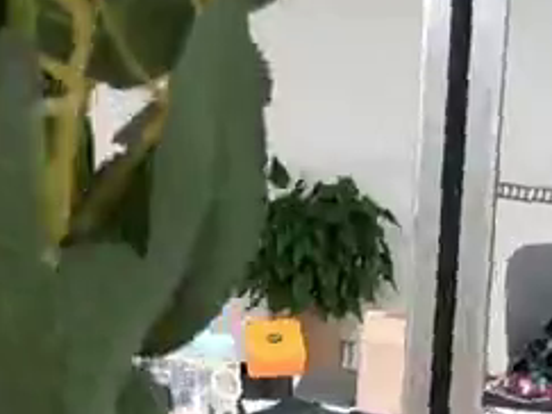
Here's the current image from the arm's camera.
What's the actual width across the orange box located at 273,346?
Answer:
about 76 mm
